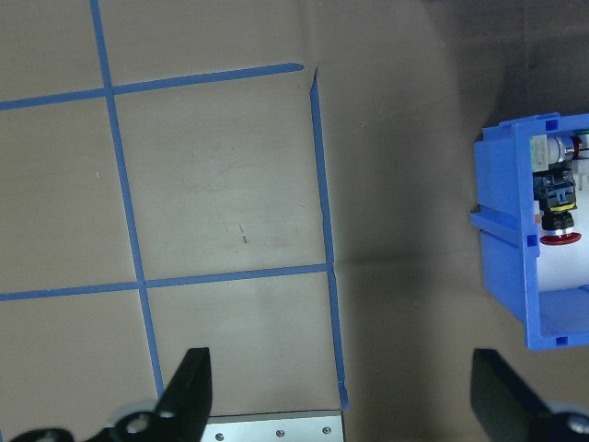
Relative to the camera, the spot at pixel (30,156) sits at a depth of 51.8 cm.
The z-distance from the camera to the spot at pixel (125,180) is 51.7 cm.
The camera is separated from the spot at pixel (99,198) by 52.2 cm.
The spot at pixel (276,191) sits 50.8 cm from the camera.
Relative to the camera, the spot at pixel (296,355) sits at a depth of 54.0 cm.
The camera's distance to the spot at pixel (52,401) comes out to 57.2 cm.
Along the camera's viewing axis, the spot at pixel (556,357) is 52.0 cm out.
